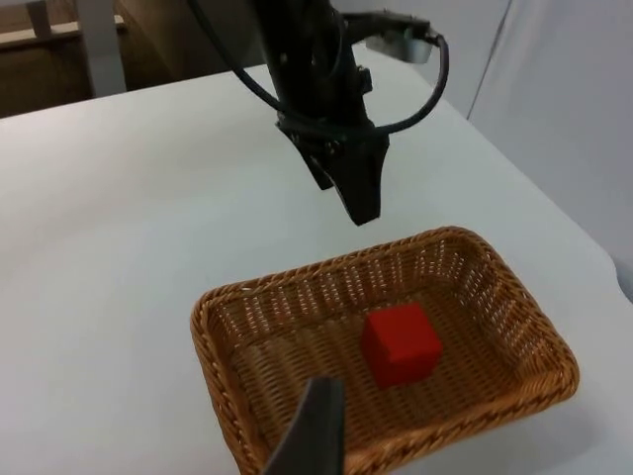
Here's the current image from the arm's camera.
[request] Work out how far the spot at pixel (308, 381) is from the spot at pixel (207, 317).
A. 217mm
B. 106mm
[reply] B
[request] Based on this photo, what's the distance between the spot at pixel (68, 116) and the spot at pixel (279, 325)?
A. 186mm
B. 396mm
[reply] B
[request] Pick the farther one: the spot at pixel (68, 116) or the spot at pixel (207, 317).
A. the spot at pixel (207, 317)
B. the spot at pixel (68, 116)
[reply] B
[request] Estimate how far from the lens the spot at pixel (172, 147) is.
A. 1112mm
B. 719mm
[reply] B
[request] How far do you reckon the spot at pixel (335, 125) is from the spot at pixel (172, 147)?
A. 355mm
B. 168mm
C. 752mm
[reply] A
